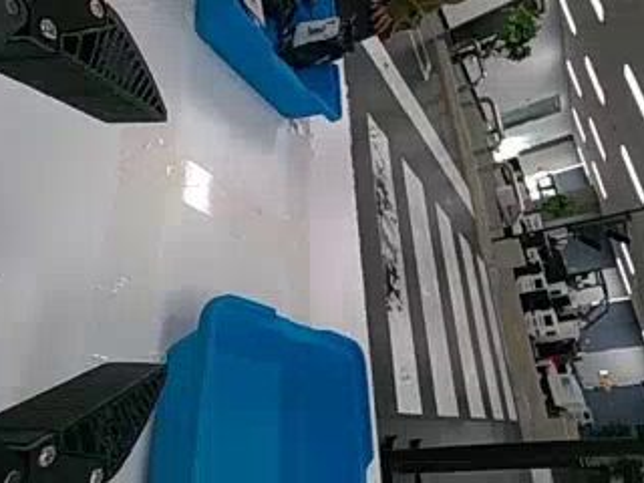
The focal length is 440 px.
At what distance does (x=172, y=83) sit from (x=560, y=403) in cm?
967.7

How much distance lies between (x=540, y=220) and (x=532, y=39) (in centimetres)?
322.4

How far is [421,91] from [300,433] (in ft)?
19.55

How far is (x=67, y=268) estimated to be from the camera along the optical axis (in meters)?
0.30

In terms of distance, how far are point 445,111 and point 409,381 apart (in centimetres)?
561.2

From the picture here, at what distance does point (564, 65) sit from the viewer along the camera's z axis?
7557 millimetres

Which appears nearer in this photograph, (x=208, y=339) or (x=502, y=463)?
(x=208, y=339)

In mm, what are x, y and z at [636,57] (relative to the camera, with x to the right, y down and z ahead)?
(3947, -2311, 5389)

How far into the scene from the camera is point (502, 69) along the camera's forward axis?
26.077ft

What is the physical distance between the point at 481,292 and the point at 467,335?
1.46m

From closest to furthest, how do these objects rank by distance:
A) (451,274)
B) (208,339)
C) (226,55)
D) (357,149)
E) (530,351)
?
(208,339) → (226,55) → (357,149) → (451,274) → (530,351)

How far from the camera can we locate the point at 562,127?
768.0cm

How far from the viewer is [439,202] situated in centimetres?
496.5

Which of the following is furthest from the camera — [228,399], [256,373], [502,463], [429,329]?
[429,329]

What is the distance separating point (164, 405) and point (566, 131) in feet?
28.93

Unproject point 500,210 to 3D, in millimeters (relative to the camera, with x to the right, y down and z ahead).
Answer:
(3284, -576, 8016)

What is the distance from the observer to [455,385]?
3.75 metres

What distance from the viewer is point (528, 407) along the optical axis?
6.28 metres

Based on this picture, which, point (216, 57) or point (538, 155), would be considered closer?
point (216, 57)

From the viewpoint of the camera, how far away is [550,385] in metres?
8.40

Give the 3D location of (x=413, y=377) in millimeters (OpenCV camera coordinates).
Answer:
(620, 920, 2953)

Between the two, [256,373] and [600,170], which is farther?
[600,170]

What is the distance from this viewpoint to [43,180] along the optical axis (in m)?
0.30
